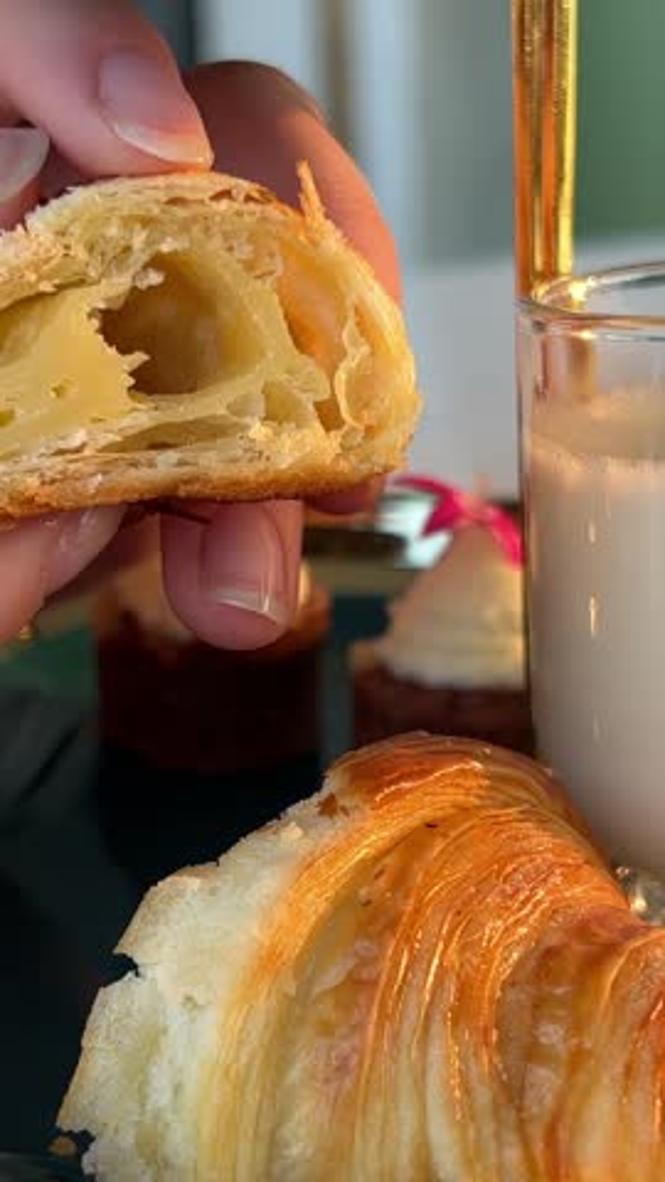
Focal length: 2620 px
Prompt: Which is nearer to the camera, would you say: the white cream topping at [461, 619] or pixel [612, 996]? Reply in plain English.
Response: The nearer to the camera, of the white cream topping at [461, 619] and pixel [612, 996], is pixel [612, 996].

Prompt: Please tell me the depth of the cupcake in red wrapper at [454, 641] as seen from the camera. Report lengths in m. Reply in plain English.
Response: The camera sees the cupcake in red wrapper at [454, 641] at a depth of 0.482 metres.

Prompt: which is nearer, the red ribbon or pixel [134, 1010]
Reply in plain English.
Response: Measured from the camera, the closer of the red ribbon and pixel [134, 1010] is pixel [134, 1010].

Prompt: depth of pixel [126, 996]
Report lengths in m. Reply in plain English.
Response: The picture puts pixel [126, 996] at a depth of 0.316 metres.

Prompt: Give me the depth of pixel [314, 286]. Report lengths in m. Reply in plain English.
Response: Seen from the camera, pixel [314, 286] lies at a depth of 0.340 metres.

